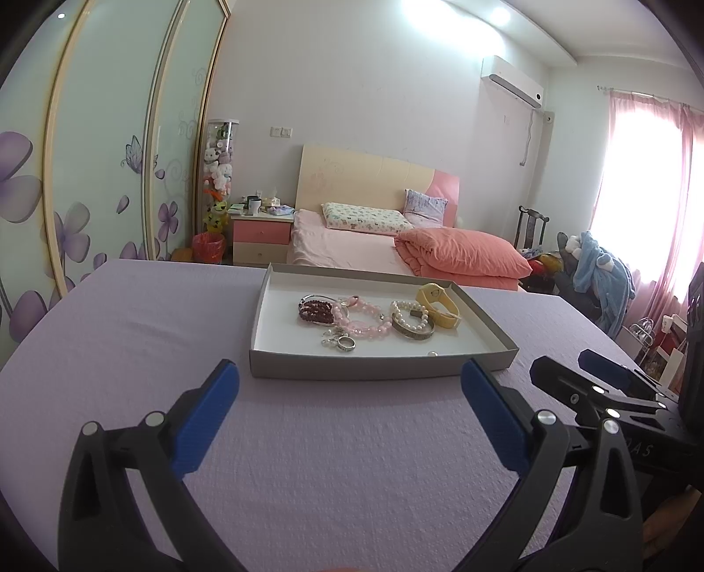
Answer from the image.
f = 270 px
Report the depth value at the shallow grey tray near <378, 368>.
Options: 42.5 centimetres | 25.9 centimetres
25.9 centimetres
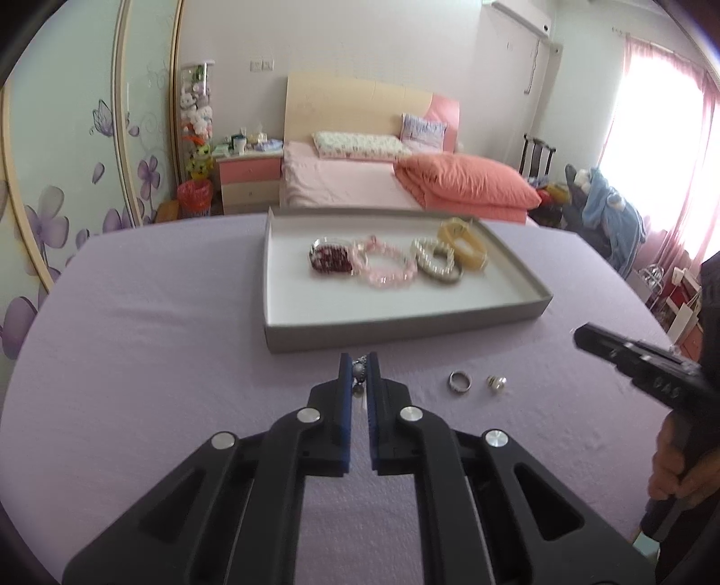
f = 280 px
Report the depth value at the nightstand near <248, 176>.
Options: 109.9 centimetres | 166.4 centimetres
166.4 centimetres
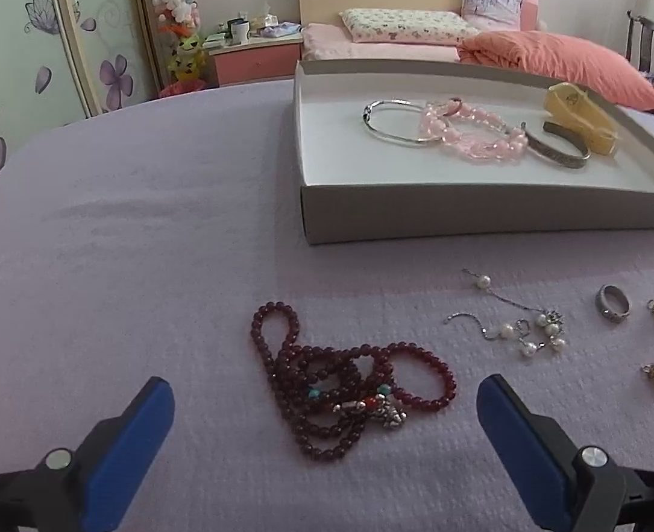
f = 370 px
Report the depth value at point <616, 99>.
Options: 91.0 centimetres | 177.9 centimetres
91.0 centimetres
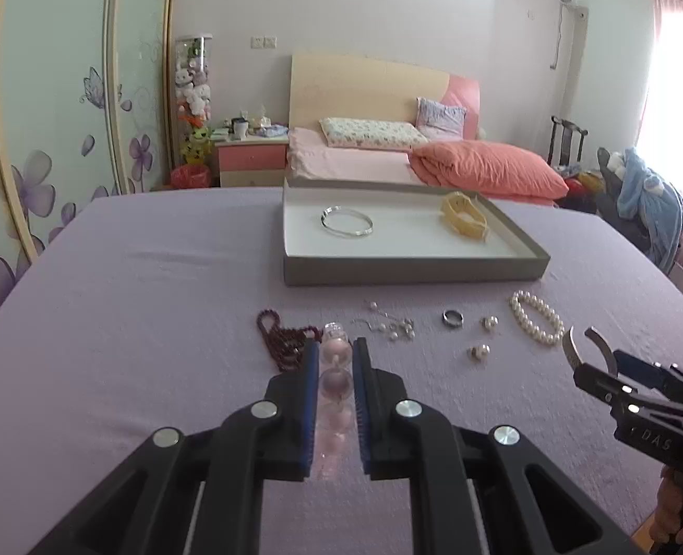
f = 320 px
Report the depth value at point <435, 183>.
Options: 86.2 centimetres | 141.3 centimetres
141.3 centimetres
